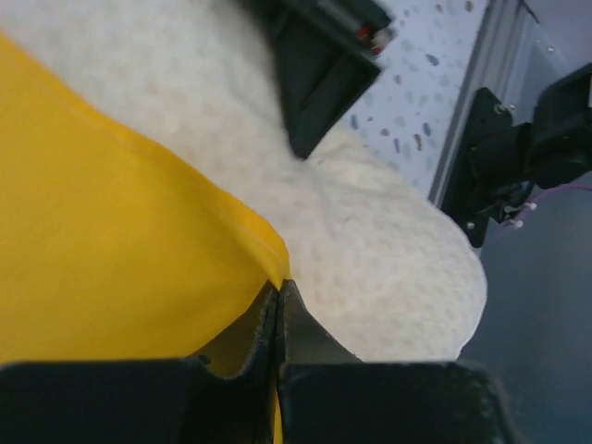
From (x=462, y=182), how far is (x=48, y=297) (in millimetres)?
396

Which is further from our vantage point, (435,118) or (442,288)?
(435,118)

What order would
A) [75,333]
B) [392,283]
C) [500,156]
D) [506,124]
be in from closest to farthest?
[75,333], [392,283], [500,156], [506,124]

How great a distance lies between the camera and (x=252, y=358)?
0.242ft

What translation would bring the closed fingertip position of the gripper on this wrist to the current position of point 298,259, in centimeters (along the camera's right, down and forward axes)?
(0.6, -0.4, 7.0)

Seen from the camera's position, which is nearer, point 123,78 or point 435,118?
point 123,78

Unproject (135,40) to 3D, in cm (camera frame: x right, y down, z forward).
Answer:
(-8.6, -9.5, 18.3)

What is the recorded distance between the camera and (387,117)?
1.231 feet

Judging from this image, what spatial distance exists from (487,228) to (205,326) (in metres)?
0.361

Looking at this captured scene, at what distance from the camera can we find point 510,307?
1.466ft

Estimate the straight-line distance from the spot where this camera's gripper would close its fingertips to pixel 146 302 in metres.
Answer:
0.076

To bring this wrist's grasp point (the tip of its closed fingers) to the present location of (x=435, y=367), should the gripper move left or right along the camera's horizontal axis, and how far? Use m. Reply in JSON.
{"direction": "right", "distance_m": 0.021}

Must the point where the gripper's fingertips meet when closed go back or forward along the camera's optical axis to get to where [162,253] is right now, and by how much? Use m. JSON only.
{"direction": "forward", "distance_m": 0.033}

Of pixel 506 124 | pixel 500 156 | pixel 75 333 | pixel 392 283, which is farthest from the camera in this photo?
pixel 506 124

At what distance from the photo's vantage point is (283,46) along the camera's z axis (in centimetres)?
20.5

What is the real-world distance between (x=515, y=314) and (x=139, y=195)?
18.19 inches

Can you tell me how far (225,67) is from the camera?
0.202 meters

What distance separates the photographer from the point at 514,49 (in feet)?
1.663

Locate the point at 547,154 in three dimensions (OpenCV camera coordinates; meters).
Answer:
(0.226, -0.065, 0.329)

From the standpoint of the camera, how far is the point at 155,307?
0.179 metres

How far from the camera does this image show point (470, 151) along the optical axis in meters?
0.417

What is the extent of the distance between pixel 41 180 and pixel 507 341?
1.608 ft

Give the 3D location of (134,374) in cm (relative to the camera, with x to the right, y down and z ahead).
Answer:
(-1.5, 1.4, 3.3)

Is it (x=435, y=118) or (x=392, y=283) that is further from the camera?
(x=435, y=118)

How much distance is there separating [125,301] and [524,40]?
0.620 metres

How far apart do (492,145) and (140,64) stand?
1.181ft

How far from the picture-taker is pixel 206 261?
0.610 feet
